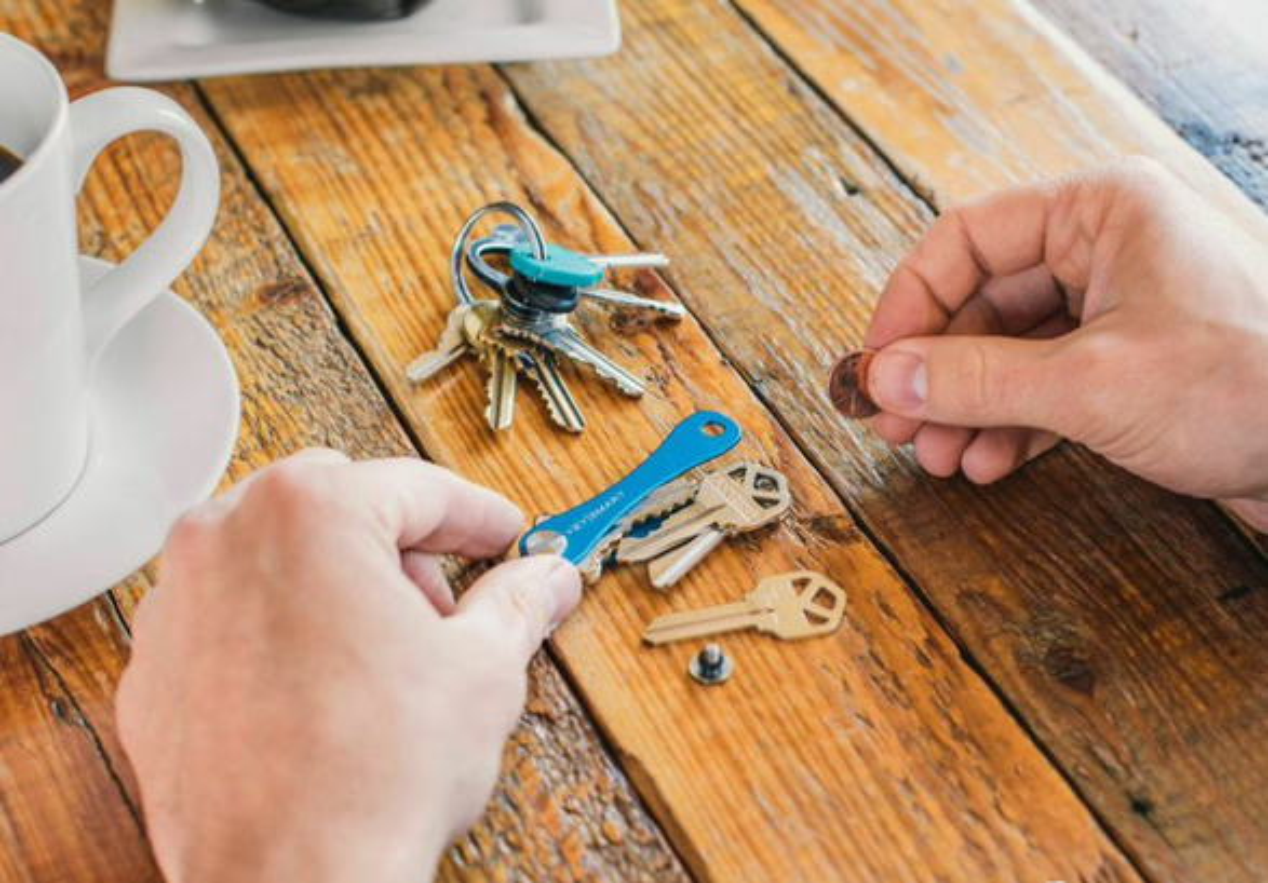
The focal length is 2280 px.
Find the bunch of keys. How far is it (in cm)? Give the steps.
Pixel: (532, 316)
Edges: (456, 299), (679, 318)
Span in pixels = sqrt((679 - 456)**2 + (318 - 299)**2) = 224 px
True span ~ 6.5 cm
Depth = focal length * true span / span in pixels = 2280 * 6.5 / 224 = 66.2 cm
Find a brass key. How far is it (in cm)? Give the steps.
Pixel: (763, 612)
Edges: (644, 633), (843, 599)
Span in pixels = sqrt((843 - 644)**2 + (633 - 599)**2) = 202 px
True span ~ 5.3 cm
Depth = focal length * true span / span in pixels = 2280 * 5.3 / 202 = 59.8 cm
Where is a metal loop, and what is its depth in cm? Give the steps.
Pixel: (465, 236)
Edges: (450, 275), (530, 214)
Span in pixels = sqrt((530 - 450)**2 + (275 - 214)**2) = 101 px
True span ~ 2.9 cm
Depth = focal length * true span / span in pixels = 2280 * 2.9 / 101 = 65.5 cm
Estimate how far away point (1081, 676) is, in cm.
59.7
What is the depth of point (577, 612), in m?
0.601
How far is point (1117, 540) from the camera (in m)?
0.629
